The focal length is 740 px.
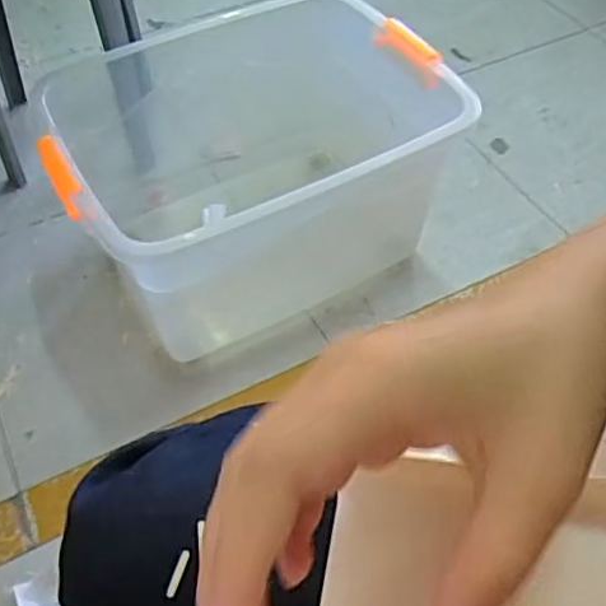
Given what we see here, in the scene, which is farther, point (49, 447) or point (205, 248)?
point (49, 447)

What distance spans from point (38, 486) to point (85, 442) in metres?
0.080

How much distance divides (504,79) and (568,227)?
0.392 m

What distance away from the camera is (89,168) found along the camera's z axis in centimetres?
115.4

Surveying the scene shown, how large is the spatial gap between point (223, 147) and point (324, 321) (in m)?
0.385

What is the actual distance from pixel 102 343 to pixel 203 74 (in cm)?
44.2

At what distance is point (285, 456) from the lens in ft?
0.573

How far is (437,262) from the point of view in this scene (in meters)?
1.166

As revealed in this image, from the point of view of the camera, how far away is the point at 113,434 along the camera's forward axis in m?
0.985

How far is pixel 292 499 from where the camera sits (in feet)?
0.570

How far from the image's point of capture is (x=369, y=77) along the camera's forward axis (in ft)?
3.765

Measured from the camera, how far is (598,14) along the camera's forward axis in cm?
156.6

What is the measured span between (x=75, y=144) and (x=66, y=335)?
0.960ft

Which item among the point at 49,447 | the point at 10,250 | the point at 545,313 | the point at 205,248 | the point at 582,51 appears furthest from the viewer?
the point at 582,51

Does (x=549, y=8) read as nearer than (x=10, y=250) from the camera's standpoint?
No

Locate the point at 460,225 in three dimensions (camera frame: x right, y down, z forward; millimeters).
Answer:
(256, -126, 1201)

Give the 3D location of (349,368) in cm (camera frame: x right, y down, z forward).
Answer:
(1.2, 1.6, 18.8)

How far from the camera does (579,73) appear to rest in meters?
1.426

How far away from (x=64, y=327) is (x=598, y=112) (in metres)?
1.029

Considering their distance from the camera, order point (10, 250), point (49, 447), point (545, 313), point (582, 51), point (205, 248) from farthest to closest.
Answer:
point (582, 51), point (10, 250), point (49, 447), point (205, 248), point (545, 313)

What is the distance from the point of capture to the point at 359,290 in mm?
1099

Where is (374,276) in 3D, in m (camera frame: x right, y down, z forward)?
(0.108, -0.040, 1.109)

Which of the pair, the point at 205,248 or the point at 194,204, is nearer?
the point at 205,248
